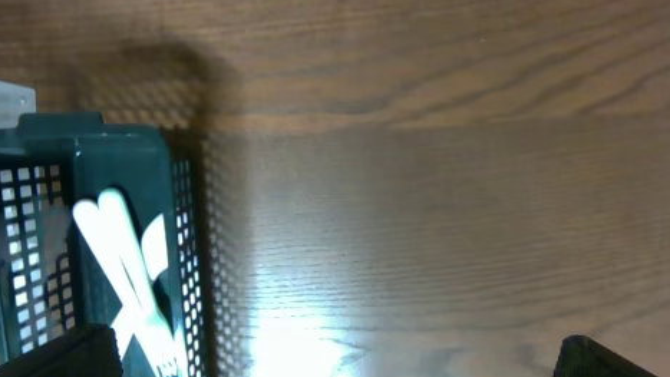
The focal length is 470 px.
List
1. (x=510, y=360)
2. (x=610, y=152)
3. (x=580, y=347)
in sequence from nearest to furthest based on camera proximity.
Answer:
1. (x=580, y=347)
2. (x=610, y=152)
3. (x=510, y=360)

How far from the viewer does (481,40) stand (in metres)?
0.351

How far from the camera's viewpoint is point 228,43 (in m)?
0.361

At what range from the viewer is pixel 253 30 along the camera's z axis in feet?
1.178

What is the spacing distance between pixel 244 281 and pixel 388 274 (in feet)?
0.386

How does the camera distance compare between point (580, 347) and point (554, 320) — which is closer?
point (580, 347)

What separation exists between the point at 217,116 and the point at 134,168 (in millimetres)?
79

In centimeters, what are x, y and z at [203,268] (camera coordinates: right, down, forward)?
(-10.9, 6.6, 38.3)

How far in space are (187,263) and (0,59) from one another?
23.0cm

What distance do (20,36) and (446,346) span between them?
0.425 meters

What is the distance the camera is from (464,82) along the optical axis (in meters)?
0.355

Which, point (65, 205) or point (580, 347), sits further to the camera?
point (65, 205)

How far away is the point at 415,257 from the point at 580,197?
135 millimetres

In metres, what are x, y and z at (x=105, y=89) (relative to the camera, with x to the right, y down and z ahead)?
(-0.183, -0.079, 0.370)

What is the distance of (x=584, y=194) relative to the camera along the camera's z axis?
1.179 feet

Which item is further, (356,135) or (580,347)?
(356,135)

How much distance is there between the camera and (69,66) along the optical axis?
37.0 centimetres

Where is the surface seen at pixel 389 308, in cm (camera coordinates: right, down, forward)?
(4.5, 9.8, 37.8)

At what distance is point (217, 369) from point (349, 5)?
31.6 cm

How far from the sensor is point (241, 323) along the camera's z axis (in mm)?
387

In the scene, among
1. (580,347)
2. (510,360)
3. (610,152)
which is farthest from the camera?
(510,360)

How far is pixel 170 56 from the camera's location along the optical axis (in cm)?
36.5

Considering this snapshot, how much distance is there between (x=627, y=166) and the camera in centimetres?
35.5
